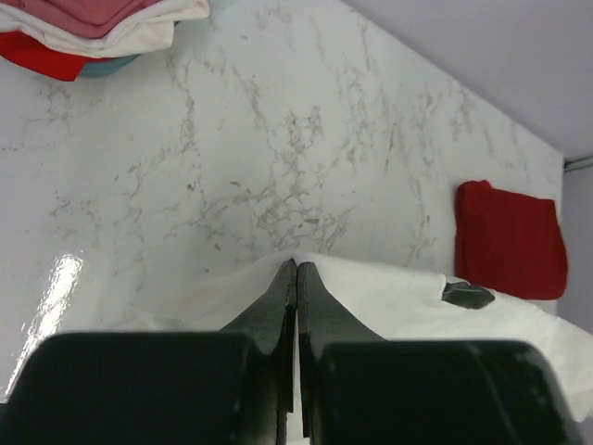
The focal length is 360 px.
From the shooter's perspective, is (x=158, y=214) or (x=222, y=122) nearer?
(x=158, y=214)

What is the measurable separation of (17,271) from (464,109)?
2.592 feet

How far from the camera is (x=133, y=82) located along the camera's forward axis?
46.0cm

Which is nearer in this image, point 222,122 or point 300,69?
point 222,122

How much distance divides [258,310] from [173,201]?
404mm

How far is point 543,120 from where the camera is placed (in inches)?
31.98

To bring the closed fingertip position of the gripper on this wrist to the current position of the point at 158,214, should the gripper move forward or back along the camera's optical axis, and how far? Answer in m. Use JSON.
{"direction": "forward", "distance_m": 0.303}

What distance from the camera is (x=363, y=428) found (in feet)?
0.095

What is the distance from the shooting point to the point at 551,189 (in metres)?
0.850

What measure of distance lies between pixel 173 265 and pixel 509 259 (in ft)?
1.915

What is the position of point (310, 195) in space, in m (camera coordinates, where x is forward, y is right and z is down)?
(0.554, 0.014, -0.044)

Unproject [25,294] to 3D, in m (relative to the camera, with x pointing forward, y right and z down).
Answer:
(0.381, -0.293, 0.075)

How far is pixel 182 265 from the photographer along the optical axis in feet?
1.497

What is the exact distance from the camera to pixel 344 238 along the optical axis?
22.40 inches

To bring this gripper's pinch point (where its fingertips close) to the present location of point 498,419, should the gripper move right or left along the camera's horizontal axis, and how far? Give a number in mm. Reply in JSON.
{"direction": "right", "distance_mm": 18}

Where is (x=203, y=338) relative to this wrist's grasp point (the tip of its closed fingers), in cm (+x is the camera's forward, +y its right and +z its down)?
(-11.5, -0.8, -0.8)

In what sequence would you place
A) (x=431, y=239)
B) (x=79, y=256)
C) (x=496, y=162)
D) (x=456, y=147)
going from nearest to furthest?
(x=79, y=256) → (x=431, y=239) → (x=456, y=147) → (x=496, y=162)

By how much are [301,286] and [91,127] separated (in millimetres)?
429

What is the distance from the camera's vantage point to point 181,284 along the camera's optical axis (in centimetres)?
45.2

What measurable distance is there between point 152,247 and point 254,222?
13.7 centimetres

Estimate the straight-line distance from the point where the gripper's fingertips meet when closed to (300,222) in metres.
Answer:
0.391

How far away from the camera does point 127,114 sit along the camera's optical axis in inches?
17.78

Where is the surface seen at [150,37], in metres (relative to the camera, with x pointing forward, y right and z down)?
(0.379, -0.160, -0.197)

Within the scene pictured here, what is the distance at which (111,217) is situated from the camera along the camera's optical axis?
0.428 m

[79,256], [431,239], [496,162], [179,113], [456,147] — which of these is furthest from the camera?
[496,162]

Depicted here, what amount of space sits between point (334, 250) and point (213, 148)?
233mm

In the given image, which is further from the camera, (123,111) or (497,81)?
(497,81)
